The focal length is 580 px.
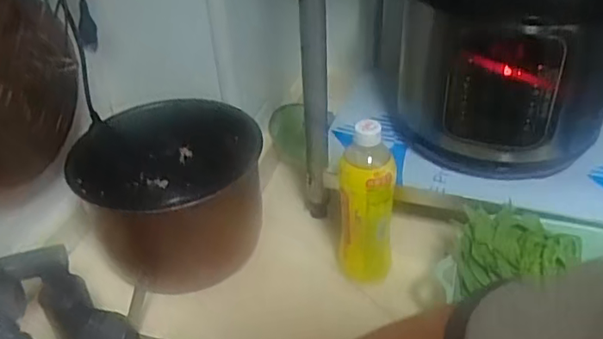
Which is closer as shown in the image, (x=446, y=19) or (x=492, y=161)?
(x=446, y=19)

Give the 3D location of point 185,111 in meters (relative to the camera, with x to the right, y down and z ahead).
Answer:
(-0.165, -0.083, 0.825)

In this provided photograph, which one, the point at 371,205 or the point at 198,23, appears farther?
the point at 198,23

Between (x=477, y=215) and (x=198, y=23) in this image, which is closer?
(x=477, y=215)

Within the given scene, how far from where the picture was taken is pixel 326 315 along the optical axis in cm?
71.2

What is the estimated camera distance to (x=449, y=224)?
817mm

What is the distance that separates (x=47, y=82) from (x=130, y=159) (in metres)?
0.188

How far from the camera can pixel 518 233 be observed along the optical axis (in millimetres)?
677

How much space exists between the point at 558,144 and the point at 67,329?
0.616m

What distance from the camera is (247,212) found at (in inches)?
29.03

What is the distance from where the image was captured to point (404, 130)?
790 millimetres

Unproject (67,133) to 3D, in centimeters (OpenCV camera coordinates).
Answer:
(-30.3, -4.6, 74.9)

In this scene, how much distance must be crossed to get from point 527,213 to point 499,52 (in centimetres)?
19.5

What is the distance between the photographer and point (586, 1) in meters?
0.747

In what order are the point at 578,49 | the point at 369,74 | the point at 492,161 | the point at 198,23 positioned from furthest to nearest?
the point at 369,74
the point at 198,23
the point at 492,161
the point at 578,49

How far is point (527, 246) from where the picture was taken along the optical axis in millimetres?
643

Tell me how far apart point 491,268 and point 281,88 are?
1.681 feet

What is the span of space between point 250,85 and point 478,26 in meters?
0.478

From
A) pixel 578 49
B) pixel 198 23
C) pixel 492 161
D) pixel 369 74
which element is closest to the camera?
pixel 578 49

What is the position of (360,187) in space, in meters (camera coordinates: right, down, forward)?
(0.066, 0.021, 0.644)

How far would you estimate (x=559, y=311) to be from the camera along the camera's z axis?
24.6 cm

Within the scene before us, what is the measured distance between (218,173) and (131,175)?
0.418 ft

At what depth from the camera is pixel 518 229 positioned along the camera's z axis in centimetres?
67.8
